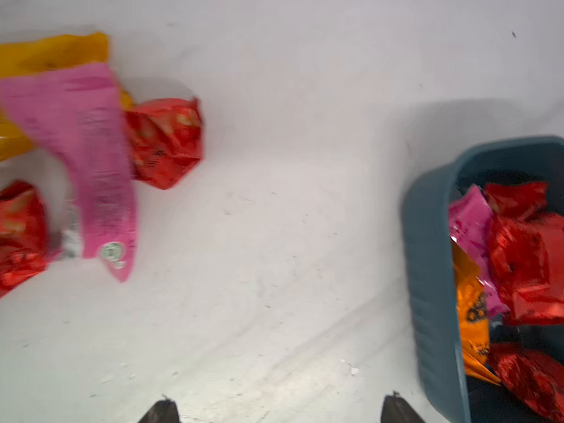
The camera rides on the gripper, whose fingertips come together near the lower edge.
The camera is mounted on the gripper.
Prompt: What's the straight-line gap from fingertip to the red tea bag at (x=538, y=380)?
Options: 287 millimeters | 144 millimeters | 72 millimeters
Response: 287 millimeters

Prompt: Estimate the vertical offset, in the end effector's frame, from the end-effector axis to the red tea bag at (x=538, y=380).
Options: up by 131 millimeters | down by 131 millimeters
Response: down by 131 millimeters

